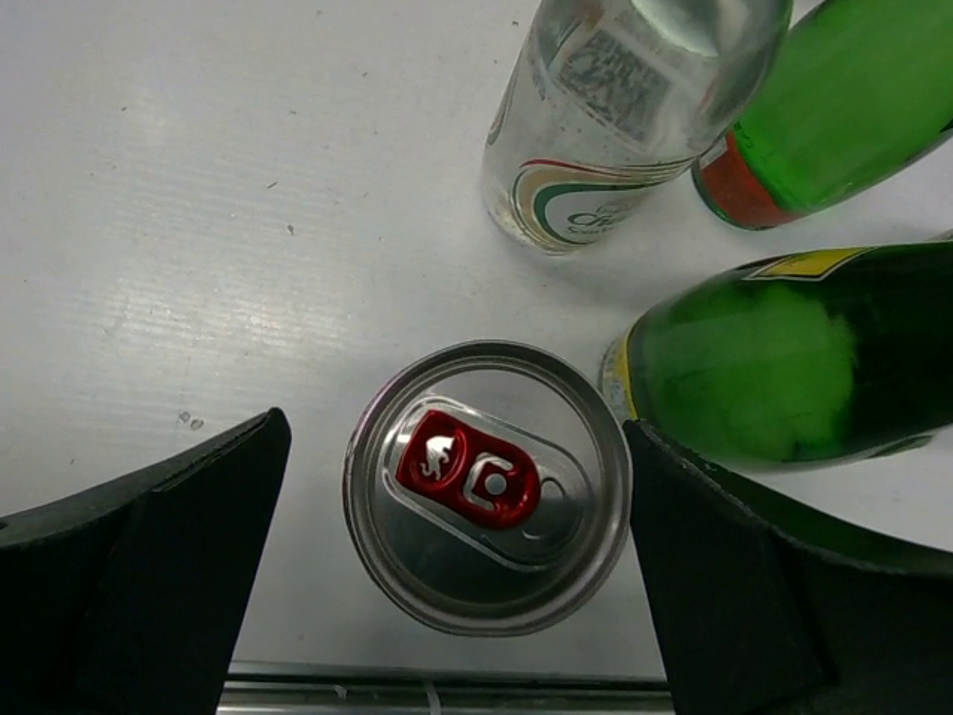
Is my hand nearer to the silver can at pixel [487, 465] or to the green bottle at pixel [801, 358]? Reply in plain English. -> Out of the silver can at pixel [487, 465] and the green bottle at pixel [801, 358], the TCP is closer to the silver can.
